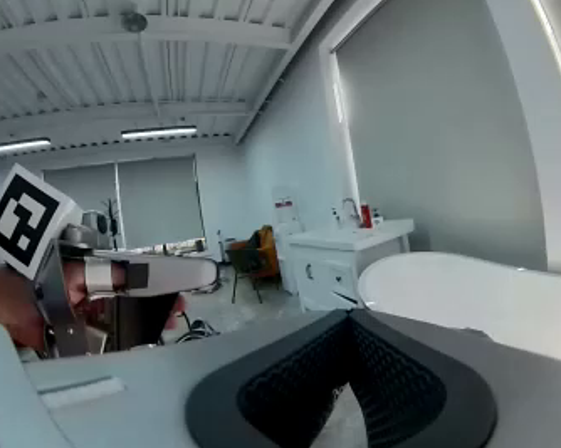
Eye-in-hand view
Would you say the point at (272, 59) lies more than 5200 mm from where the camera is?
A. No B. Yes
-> A
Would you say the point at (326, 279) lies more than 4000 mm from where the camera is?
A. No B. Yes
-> A
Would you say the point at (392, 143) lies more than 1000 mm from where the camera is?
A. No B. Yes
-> B
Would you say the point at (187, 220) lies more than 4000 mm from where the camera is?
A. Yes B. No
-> A
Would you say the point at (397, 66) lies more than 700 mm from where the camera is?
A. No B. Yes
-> B
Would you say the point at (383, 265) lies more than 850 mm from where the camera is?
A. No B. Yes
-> B
